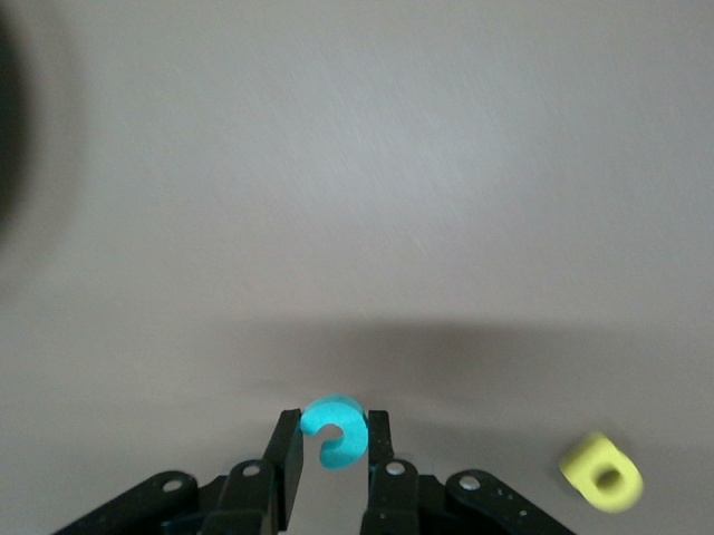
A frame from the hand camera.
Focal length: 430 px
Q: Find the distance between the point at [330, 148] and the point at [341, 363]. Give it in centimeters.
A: The 3D distance between the point at [330, 148] and the point at [341, 363] comes to 9.2 cm.
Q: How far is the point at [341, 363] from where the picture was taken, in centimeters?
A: The point at [341, 363] lies at roughly 18.8 cm from the camera.
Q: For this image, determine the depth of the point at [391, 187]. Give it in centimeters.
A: The point at [391, 187] appears at a camera distance of 18.0 cm.
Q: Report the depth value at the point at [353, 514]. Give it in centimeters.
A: Seen from the camera, the point at [353, 514] lies at a depth of 19.2 cm.
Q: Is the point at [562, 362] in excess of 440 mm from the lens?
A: no
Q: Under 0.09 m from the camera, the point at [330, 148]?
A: no
